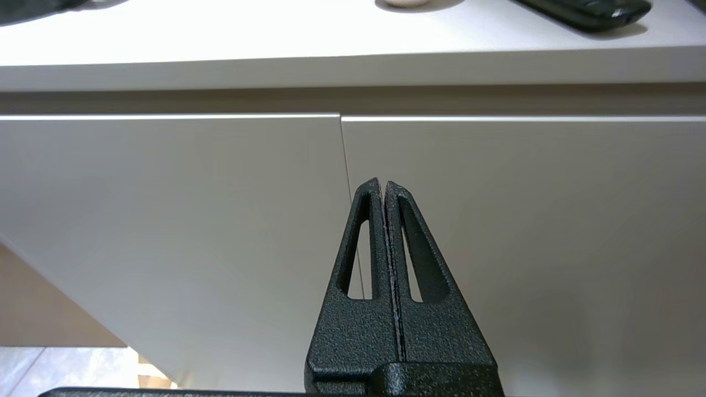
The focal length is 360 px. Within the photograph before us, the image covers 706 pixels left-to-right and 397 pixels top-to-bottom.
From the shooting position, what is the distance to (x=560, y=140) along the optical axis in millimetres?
272

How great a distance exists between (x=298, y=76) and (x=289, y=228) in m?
0.172

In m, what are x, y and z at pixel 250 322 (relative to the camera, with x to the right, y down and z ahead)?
(-0.164, 0.187, 0.562)

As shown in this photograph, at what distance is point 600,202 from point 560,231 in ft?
0.146

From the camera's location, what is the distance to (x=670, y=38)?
0.736ft

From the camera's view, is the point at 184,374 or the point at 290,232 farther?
the point at 184,374

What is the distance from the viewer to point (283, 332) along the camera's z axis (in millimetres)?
572

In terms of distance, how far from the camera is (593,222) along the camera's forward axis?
32.5 centimetres

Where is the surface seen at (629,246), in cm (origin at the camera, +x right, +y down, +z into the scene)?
(26.4, 4.2, 34.1)

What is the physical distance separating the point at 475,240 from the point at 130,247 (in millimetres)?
416

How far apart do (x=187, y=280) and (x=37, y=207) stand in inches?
7.46

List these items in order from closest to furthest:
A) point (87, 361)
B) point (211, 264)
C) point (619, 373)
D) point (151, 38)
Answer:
point (151, 38) < point (211, 264) < point (619, 373) < point (87, 361)

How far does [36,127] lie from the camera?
327mm

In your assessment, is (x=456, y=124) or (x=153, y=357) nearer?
(x=456, y=124)

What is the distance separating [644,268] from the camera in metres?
0.360

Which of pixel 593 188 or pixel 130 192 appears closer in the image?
pixel 593 188

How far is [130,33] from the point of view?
31.0 cm

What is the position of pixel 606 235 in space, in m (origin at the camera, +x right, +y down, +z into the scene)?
(0.237, 0.030, 0.334)

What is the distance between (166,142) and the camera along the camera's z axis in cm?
32.1

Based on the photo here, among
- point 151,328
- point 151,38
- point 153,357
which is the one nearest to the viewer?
point 151,38

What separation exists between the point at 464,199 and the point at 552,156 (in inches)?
3.09

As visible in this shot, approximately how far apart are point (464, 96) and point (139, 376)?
105.0 centimetres

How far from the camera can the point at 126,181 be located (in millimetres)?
364
